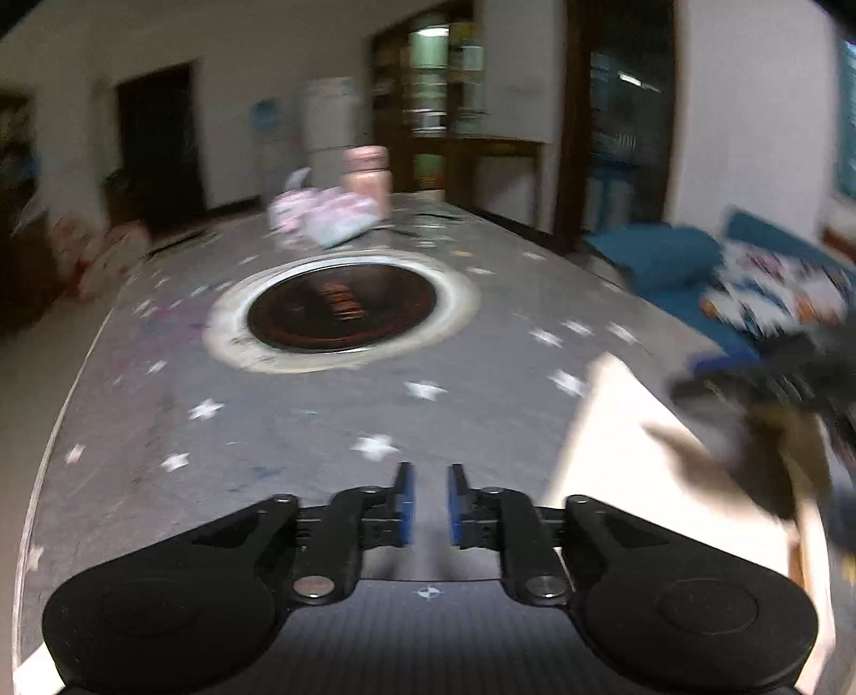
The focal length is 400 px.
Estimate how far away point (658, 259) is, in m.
1.103
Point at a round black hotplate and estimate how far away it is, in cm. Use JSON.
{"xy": [358, 305], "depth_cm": 44.6}
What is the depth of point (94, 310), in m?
2.023
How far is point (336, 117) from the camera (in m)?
3.575
